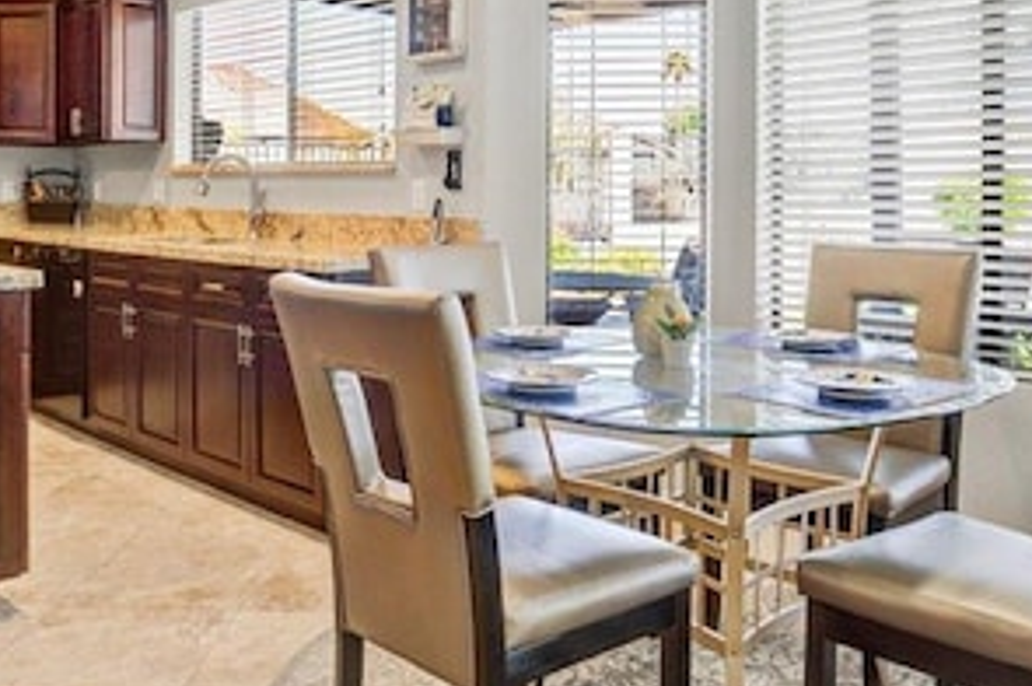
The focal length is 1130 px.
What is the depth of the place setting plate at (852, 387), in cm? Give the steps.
Opposite edges: (814, 389), (901, 389)
True size ≈ 16.7 cm
Size in the image = 901 - 814 = 87 px
Depth = focal length × true size / size in the image = 1130 × 16.7 / 87 = 216.9 cm
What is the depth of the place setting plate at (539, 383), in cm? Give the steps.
Opposite edges: (484, 380), (580, 385)
True size ≈ 18.7 cm
Size in the image = √((580 - 484)² + (385 - 380)²) = 96 px
Depth = focal length × true size / size in the image = 1130 × 18.7 / 96 = 220.1 cm
